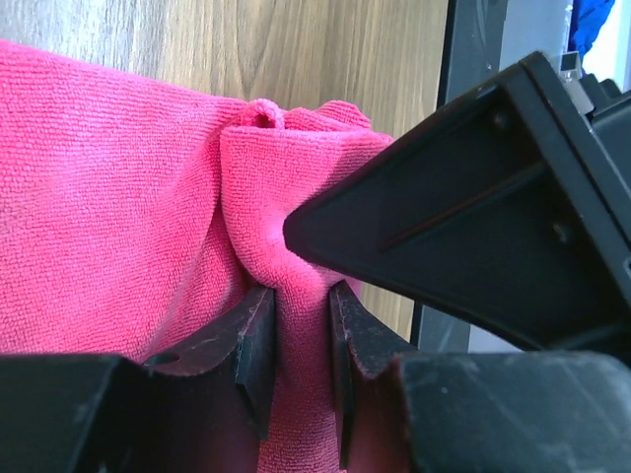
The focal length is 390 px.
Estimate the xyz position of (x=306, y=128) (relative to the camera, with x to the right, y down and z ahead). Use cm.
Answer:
(-0.4, -3.9, 13.4)

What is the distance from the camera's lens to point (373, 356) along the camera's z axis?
0.245 ft

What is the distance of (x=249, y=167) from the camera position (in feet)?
0.41

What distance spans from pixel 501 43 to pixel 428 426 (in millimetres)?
470

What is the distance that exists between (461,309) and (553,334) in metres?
0.02

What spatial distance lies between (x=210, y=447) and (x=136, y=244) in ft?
0.22

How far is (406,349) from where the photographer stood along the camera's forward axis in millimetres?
83

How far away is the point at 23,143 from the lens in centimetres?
9.2

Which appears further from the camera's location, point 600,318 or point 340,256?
point 340,256

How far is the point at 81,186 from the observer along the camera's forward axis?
10.2 centimetres

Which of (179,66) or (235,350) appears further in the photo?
(179,66)

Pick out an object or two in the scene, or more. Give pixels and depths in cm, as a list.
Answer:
- pink towel (118, 197): 11.0 cm

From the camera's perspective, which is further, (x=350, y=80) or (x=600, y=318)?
(x=350, y=80)

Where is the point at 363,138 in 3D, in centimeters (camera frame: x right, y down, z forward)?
(1.5, -3.5, 13.0)

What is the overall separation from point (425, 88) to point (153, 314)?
241mm

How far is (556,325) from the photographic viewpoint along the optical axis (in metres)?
0.09

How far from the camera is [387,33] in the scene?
227 mm

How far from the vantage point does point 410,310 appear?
0.29m
